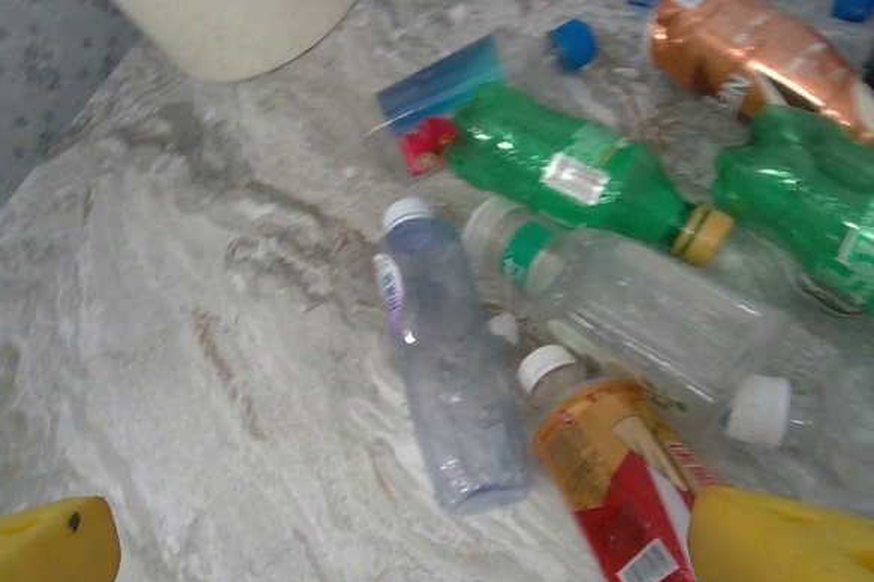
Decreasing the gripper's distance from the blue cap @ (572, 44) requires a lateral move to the right.
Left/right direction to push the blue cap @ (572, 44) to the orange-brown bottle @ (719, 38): right.
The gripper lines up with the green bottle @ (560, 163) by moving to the right.
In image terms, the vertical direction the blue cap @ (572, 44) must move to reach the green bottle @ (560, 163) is down.
